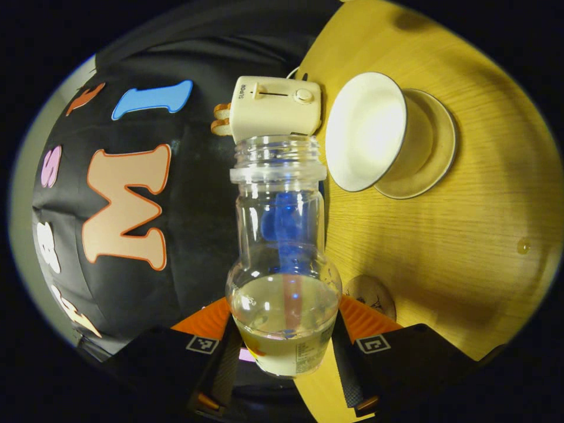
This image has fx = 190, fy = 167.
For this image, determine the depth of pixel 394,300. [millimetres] about 126 mm
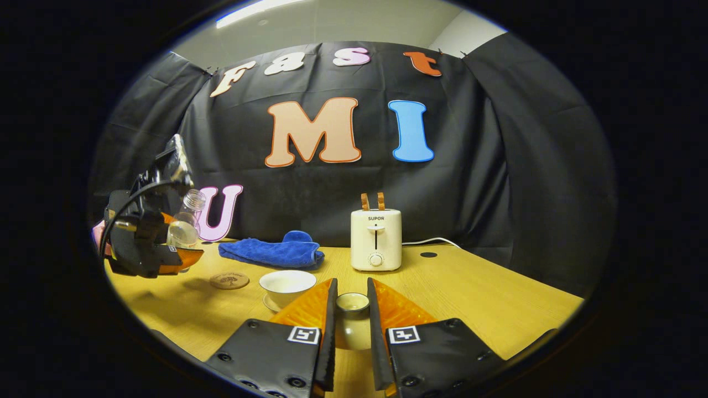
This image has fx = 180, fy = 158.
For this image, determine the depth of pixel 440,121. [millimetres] about 620 mm
